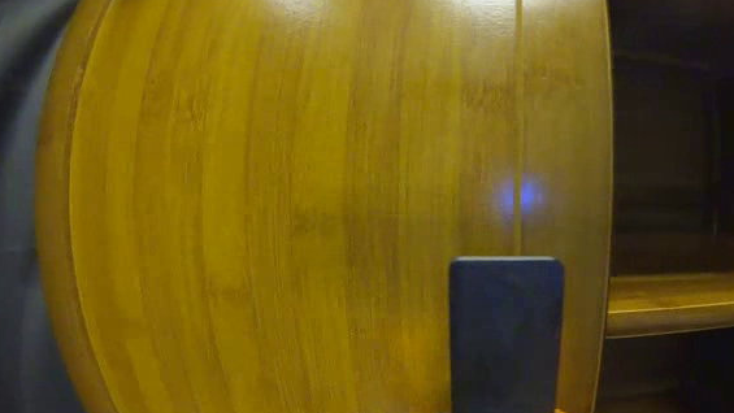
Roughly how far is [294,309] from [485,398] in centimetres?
7.8

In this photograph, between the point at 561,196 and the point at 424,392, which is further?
the point at 424,392

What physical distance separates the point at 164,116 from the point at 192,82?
0.064ft

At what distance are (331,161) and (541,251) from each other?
7.9cm

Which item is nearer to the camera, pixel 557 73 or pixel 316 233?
pixel 557 73

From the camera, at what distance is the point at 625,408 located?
412 millimetres

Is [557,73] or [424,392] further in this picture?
[424,392]

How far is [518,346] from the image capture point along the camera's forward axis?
0.105 meters

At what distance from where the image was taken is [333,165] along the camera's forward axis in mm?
144

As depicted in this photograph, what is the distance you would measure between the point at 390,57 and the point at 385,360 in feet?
0.406

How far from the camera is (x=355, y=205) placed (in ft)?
0.470

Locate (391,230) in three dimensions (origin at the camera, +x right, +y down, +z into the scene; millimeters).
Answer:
(8, 9, 142)

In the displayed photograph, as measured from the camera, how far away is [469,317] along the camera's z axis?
0.359 ft

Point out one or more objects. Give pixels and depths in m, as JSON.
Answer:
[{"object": "dark flat handle", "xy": [506, 400], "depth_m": 0.105}]

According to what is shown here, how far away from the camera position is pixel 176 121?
15.6 cm

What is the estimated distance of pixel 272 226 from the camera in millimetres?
150

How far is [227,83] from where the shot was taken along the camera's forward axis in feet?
0.491

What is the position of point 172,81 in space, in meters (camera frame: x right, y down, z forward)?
(-0.086, -0.059, 0.155)
